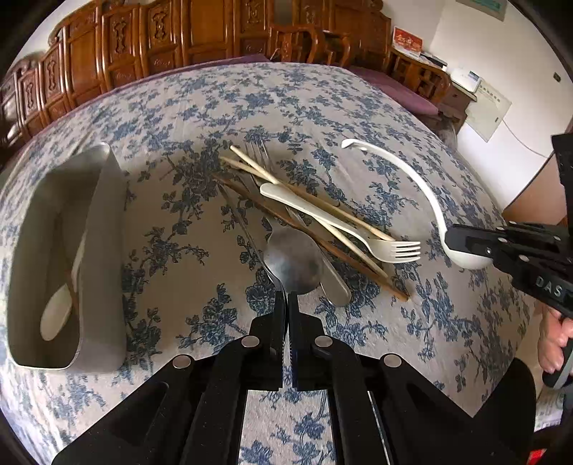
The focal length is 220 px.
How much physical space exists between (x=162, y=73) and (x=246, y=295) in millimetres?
1171

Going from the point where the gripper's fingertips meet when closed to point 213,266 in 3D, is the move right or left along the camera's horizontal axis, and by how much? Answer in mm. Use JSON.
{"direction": "left", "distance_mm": 55}

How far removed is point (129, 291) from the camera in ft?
0.460

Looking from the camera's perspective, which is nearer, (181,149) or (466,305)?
(466,305)

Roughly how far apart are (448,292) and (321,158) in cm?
20.2

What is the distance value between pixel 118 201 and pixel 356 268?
8.85 inches

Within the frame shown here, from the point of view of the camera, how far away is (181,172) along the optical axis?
0.681 feet

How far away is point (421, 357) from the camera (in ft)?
0.456

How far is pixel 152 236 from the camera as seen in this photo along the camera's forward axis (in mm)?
167

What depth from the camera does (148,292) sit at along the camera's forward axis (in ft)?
0.469

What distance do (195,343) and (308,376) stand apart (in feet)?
0.320

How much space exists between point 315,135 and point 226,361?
0.278 m

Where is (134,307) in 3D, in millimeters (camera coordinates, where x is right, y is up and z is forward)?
(-116, -49, 135)

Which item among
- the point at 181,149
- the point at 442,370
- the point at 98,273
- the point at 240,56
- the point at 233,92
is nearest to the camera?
the point at 98,273

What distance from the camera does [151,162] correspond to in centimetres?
21.3

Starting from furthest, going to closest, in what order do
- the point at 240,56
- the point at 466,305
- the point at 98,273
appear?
the point at 240,56
the point at 466,305
the point at 98,273

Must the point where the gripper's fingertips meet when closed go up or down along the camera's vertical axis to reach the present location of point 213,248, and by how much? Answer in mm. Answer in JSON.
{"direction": "up", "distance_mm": 31}

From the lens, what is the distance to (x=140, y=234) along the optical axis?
16.6 centimetres

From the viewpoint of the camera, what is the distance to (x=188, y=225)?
6.94 inches

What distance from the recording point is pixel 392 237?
0.635 feet

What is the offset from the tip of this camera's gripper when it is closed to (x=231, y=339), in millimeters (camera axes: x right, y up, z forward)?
(-37, -31, 6)

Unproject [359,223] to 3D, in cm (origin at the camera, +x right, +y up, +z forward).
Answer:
(6.7, 1.9, 19.2)

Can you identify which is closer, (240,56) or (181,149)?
(181,149)

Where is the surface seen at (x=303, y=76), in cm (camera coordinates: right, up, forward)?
(4.2, 39.7, 41.1)

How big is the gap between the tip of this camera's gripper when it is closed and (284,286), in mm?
25

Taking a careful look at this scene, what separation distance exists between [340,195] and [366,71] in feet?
4.088
